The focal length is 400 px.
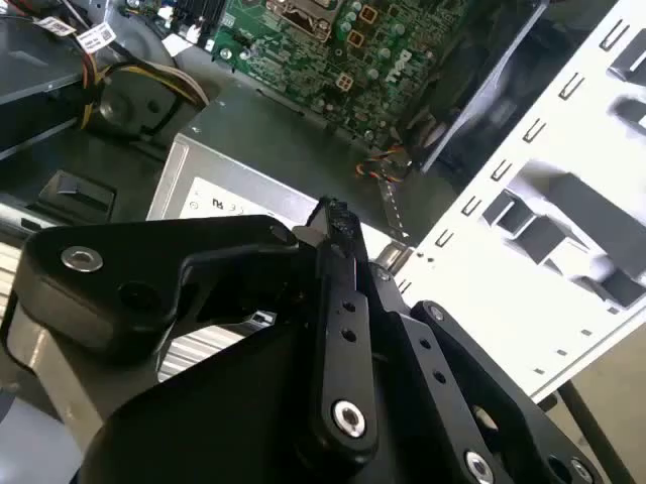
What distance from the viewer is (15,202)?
0.216 meters

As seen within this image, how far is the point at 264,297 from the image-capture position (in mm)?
108

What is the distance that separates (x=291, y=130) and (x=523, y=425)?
25.4 cm

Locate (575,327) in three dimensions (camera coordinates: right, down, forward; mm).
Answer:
(307, 104, 479)

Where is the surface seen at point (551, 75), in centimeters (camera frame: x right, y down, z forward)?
(10.0, -7.3, 17.3)

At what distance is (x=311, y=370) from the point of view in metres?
0.071

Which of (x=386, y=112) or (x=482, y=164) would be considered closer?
(x=482, y=164)

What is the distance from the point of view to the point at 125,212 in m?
0.268

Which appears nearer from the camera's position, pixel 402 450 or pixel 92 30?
pixel 402 450

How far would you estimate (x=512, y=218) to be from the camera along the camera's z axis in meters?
0.365

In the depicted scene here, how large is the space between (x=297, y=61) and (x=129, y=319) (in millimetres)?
294

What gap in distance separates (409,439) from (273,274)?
52mm

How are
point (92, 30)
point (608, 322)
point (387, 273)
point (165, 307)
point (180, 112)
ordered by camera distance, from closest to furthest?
point (165, 307) < point (387, 273) < point (92, 30) < point (180, 112) < point (608, 322)

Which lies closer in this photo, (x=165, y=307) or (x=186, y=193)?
(x=165, y=307)

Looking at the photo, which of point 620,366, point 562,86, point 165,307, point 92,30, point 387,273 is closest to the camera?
point 165,307

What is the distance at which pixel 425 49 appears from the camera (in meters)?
0.306

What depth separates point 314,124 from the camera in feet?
1.123

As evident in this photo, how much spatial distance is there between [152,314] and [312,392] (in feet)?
0.098

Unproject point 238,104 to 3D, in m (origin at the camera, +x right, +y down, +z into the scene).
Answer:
(-0.059, -0.097, 0.282)

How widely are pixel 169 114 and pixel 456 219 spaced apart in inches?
10.43

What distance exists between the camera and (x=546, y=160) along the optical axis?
361mm

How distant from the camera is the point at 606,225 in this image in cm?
31.0

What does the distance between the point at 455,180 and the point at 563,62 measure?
70mm
